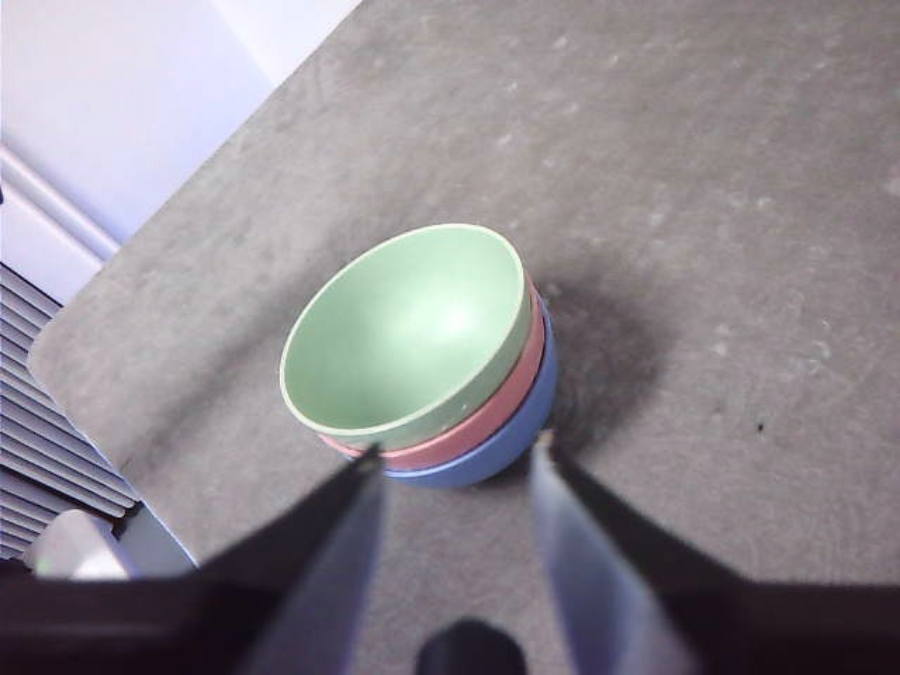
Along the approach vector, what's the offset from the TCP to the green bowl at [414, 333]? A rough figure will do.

~28 centimetres.

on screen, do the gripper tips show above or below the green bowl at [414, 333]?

Below.

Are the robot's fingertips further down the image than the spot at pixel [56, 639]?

No.

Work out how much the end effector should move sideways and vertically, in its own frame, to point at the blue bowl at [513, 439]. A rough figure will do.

3 centimetres to the right; 10 centimetres down.

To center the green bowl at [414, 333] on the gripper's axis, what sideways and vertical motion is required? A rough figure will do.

3 centimetres to the left; 8 centimetres down.

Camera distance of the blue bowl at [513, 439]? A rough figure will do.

~33 centimetres.

